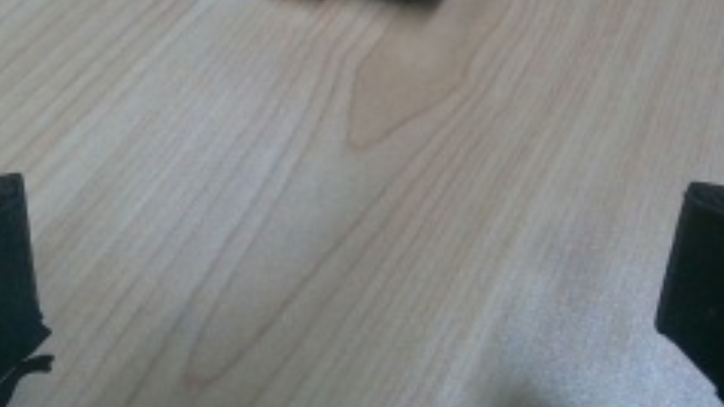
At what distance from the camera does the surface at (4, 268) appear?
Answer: Approx. 7.7 cm
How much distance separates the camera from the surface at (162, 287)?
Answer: Approx. 11.6 cm
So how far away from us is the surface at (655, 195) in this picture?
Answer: Approx. 14.1 cm
